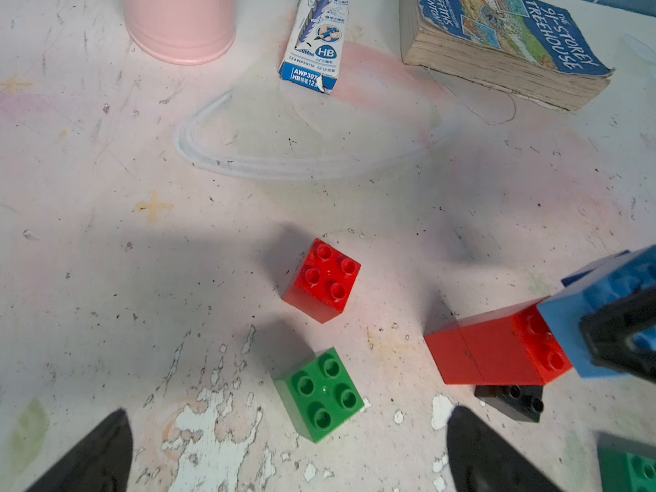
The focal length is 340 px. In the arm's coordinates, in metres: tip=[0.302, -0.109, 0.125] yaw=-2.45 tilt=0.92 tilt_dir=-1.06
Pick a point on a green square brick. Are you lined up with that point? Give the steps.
Green square brick: at (318, 391)
Spot straight below the gripper: (243, 398)
Error right in the image ≈ 0.034 m
Error up in the image ≈ 0.003 m
Image right, in the arm's axes = (cos(yaw), sin(yaw)) = (cos(-2.45), sin(-2.45)) = (-0.770, -0.638)
Image up, in the arm's axes = (-sin(yaw), cos(yaw)) = (0.638, -0.770)
Move = error right × image right + error up × image up = 0.034 × (-0.770, -0.638) + 0.003 × (0.638, -0.770) = (-0.024, -0.024) m
Goal = tip + move = (0.302, -0.109) + (-0.024, -0.024) = (0.278, -0.133) m
Distance to move = √((-0.024)² + (-0.024)²) = 0.034 m
Lined up (within 0.02 m)? 0.034 ≥ 0.02, so no
